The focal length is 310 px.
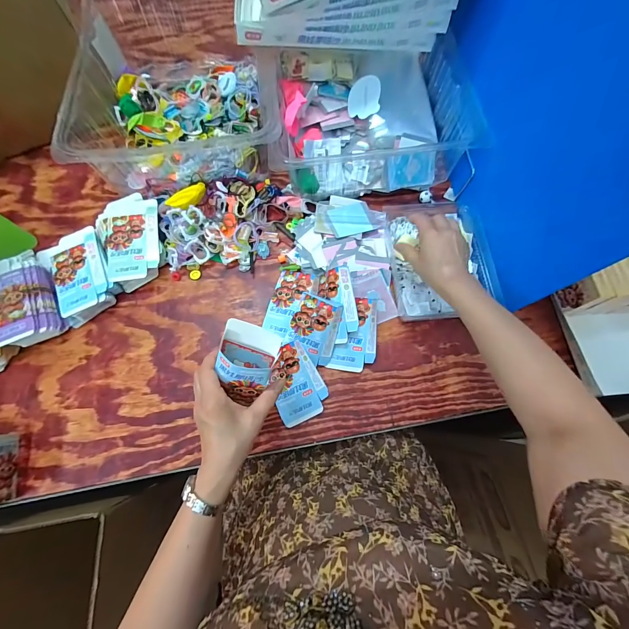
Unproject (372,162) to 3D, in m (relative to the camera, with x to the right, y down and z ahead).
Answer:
(0.110, -0.289, 0.589)

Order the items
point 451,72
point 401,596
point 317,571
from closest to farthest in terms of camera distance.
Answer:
point 401,596, point 317,571, point 451,72

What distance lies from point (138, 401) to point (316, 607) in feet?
1.336

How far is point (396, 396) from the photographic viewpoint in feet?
1.623

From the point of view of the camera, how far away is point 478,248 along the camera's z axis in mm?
525

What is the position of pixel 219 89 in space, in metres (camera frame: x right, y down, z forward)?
(-0.195, -0.460, 0.634)

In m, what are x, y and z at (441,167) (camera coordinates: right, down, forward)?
(0.249, -0.287, 0.605)

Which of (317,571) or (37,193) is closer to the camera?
(317,571)

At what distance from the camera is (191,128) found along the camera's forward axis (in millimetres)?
628

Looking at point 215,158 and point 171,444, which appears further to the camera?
point 215,158

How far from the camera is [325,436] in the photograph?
484 millimetres

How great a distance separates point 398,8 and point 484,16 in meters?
0.137

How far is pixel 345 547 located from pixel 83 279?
55.4 cm

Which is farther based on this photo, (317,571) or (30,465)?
(30,465)

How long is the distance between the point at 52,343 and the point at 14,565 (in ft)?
1.335

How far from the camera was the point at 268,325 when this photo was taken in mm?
523

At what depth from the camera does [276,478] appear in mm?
467

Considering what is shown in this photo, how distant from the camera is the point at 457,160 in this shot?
1.824 ft

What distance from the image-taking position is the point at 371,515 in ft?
1.177

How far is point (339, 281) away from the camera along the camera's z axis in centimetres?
48.9

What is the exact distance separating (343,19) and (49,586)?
3.742 ft

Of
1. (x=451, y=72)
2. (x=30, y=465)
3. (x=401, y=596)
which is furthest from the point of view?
(x=451, y=72)

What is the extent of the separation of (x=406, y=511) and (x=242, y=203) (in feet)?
1.726
